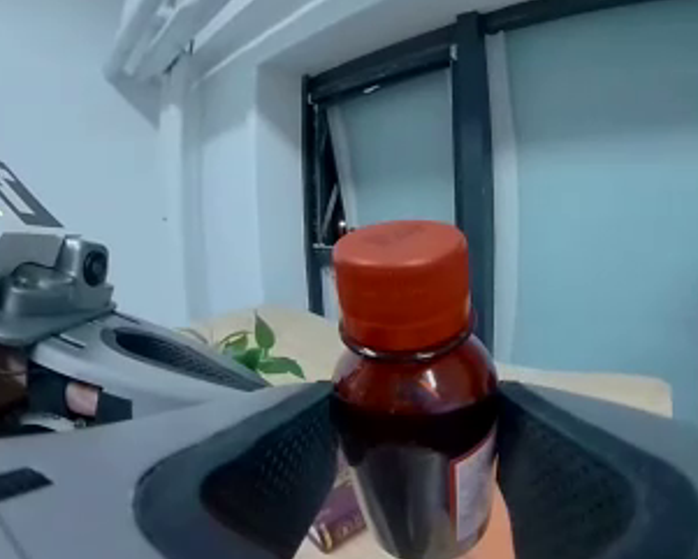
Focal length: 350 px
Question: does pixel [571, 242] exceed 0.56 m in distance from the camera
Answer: yes

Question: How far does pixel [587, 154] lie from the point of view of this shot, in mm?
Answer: 844 mm

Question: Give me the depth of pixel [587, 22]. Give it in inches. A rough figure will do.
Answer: 28 in

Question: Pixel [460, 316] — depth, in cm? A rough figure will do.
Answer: 8 cm

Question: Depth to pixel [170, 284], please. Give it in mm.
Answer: 2141 mm

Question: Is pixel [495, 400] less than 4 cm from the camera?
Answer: no

